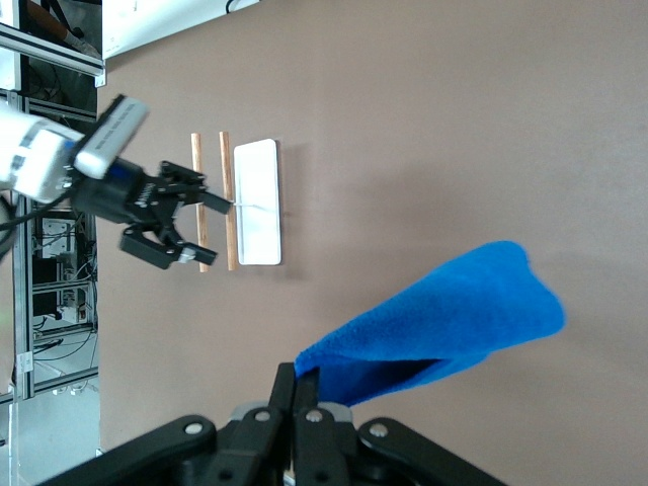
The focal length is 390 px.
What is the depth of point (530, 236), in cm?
52.2
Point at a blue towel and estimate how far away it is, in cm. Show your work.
Pixel: (482, 304)
Endpoints: (407, 288), (443, 376)
Apparent size = √((443 − 407)² + (376 − 288)²) = 95 px
Real size ≈ 4.5 cm
Depth = focal length × real size ÷ apparent size = 390 × 4.5 ÷ 95 = 18.5 cm
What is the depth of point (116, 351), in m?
1.13
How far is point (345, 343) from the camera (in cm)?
15.6
